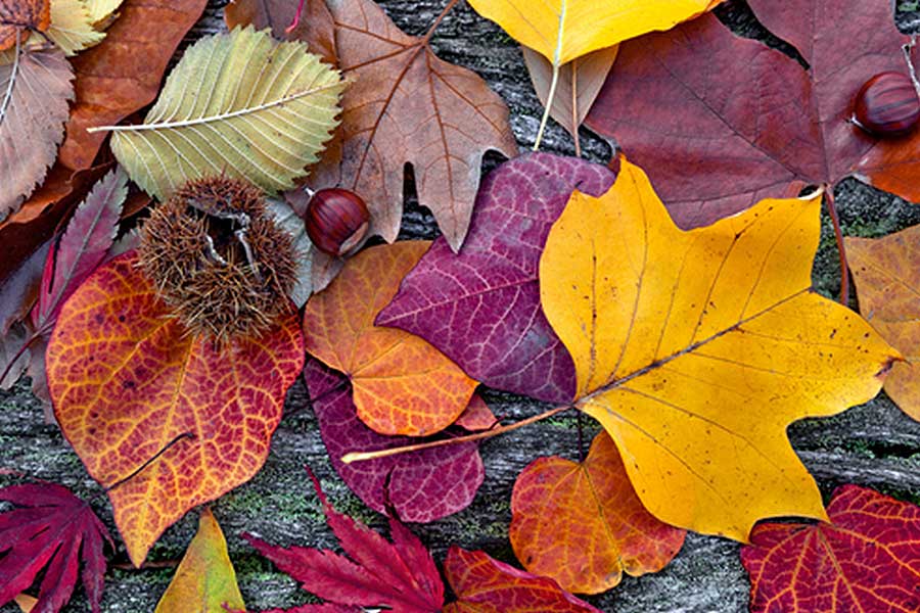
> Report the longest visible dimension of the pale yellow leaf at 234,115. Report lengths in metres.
about 0.10 metres
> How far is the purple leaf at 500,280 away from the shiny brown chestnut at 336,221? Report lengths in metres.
about 0.07 metres
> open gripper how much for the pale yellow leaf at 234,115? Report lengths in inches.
about 3 inches
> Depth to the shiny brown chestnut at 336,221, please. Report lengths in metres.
about 0.50 metres
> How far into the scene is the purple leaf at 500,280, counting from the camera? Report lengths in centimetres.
about 51 centimetres
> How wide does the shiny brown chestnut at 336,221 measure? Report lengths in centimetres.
about 3 centimetres
